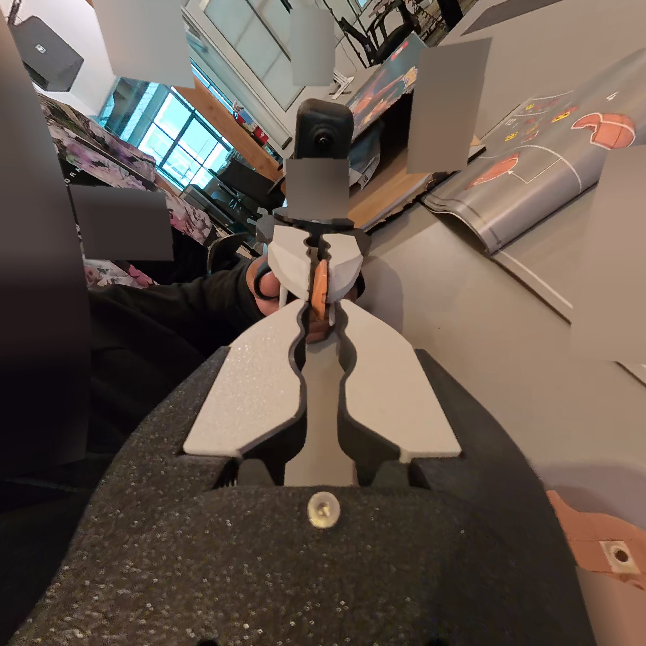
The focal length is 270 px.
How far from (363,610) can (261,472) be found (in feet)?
0.094

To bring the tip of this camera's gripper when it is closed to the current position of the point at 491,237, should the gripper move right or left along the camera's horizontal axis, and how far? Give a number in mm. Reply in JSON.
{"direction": "right", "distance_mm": 114}

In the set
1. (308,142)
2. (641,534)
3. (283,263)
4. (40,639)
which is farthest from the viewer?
(308,142)

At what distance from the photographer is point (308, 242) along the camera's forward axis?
197mm

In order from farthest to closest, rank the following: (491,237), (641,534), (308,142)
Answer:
(308,142) → (491,237) → (641,534)

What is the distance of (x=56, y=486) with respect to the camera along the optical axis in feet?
0.671

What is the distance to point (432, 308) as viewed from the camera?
0.710ft

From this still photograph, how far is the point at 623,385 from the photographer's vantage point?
119 mm

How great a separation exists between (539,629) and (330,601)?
29 millimetres

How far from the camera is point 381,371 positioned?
86 millimetres

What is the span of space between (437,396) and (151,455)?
0.243ft

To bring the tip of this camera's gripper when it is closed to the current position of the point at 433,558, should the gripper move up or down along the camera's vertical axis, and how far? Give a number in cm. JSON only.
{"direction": "down", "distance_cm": 4.8}

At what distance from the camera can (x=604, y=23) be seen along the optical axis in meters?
0.250

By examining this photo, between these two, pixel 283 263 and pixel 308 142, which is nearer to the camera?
pixel 283 263

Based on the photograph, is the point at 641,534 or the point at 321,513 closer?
the point at 321,513

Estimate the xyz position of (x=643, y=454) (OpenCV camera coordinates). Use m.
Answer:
(0.125, 0.051, 0.106)

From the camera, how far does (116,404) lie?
27.9 cm

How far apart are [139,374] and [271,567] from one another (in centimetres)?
34.3

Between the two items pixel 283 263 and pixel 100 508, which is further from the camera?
pixel 283 263

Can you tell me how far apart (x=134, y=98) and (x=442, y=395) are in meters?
5.651

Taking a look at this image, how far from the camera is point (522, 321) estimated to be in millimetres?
163

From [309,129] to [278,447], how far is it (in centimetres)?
22.8

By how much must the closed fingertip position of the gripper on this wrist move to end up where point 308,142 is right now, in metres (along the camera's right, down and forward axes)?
(-0.011, -0.134, 0.072)

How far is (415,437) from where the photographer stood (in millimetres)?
67

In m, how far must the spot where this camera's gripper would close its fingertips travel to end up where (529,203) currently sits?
0.149

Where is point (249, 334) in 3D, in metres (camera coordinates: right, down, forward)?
(-0.027, 0.004, 0.100)

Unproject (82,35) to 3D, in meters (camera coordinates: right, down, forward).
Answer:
(-2.574, -3.083, 2.906)
